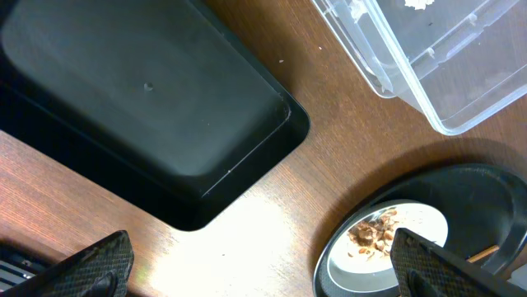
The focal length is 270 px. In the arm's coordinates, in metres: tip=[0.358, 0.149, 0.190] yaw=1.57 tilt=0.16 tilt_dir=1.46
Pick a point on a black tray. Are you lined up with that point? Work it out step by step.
Black tray: at (140, 96)
Going straight down, the gripper lands at: (234, 94)
Offset right in the image ≈ -0.089 m
Offset up in the image ≈ 0.002 m
Image right, in the arm's axes = (cos(yaw), sin(yaw)) = (cos(1.57), sin(1.57)) = (0.001, 1.000)
Image up, in the arm's axes = (-sin(yaw), cos(yaw)) = (-1.000, 0.001)
Move = offset right × image right + offset up × image up = -0.089 × (0.001, 1.000) + 0.002 × (-1.000, 0.001) = (-0.002, -0.089) m
Target = tip + move = (0.358, 0.149) + (-0.002, -0.089) = (0.356, 0.060) m
Distance to move = √((-0.002)² + (-0.089)²) = 0.089 m
Lined up (within 0.02 m)? 0.089 ≥ 0.02, so no
